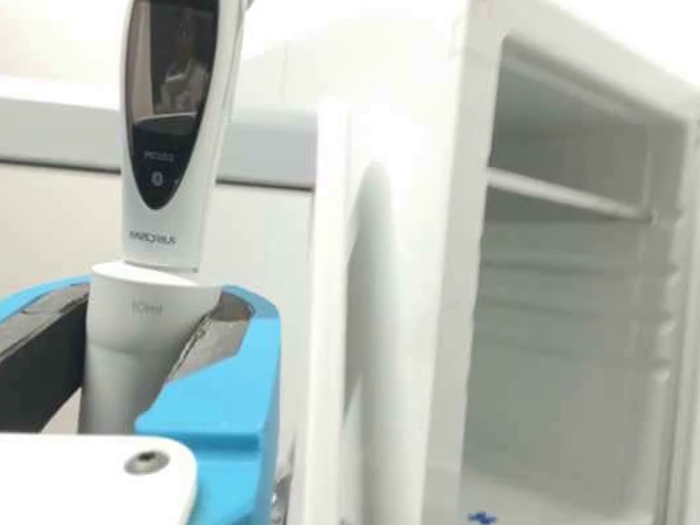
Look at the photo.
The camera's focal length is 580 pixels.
1. Measured from the camera, is pixel 169,77 farther than pixel 27,212? (yes/no)
No
2. Measured from the camera, is pixel 8,154 farther than pixel 593,357? (yes/no)
No
3. If I'm looking through this camera, how far away is pixel 585,171? Answer in cm. Number only.
58.8
4. Estimate how far from the lens pixel 639,171 is. Answer in cm. Number only.
54.9
5. Checking: how far is pixel 593,357 from pixel 639,171? Answer in cm. Number only.
18.3
